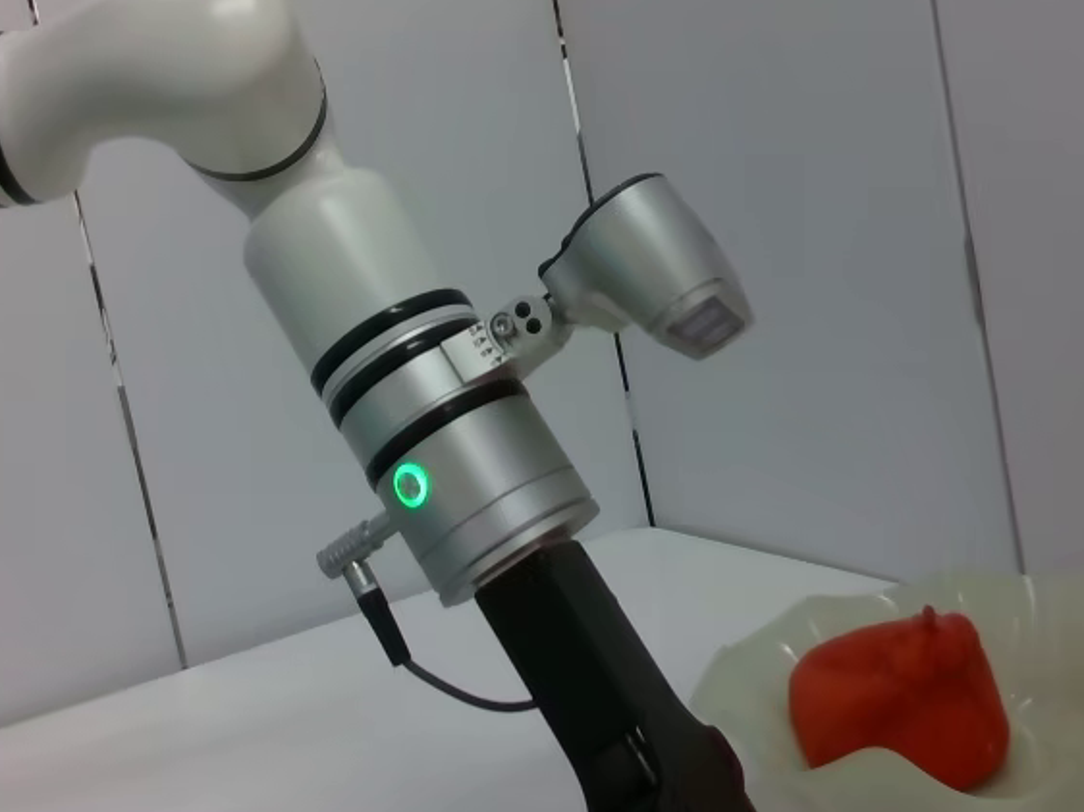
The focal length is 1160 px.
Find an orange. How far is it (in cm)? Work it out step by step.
Pixel: (899, 695)
Edges: (799, 746), (996, 682)
Span in the image = sqrt((996 - 799)^2 + (746 - 682)^2) = 207 px
True span: about 8.3 cm
Distance = focal length * true span / span in the image = 1160 * 8.3 / 207 = 46.5 cm
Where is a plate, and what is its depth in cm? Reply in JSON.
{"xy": [1057, 718], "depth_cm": 51.0}
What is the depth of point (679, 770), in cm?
37.1
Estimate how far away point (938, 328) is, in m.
0.670
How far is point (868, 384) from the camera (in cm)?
73.7
